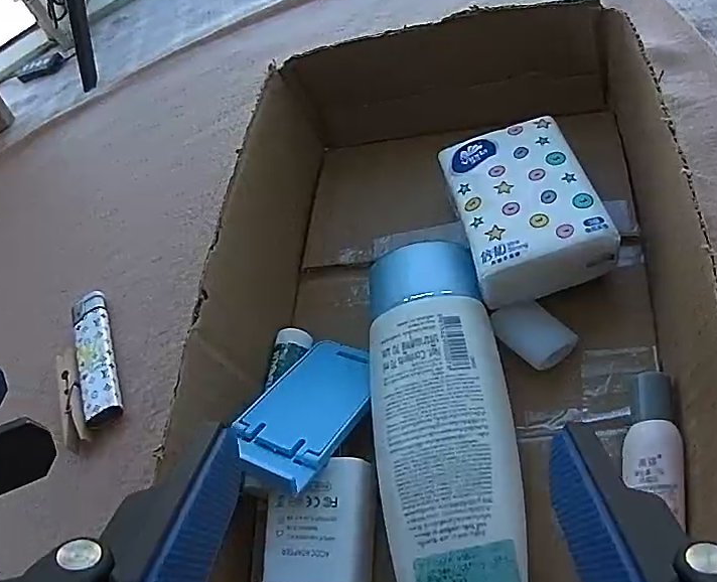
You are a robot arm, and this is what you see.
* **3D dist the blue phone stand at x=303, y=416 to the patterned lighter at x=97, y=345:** 15.2 cm
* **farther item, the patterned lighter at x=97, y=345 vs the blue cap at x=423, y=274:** the patterned lighter
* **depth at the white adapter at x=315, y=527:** 19.7 cm
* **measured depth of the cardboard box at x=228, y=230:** 24.5 cm
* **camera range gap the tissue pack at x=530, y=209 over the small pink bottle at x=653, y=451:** 5.2 cm
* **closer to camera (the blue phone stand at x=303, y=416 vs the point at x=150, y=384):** the blue phone stand at x=303, y=416
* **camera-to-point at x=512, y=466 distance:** 18.7 cm
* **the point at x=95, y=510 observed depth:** 26.8 cm
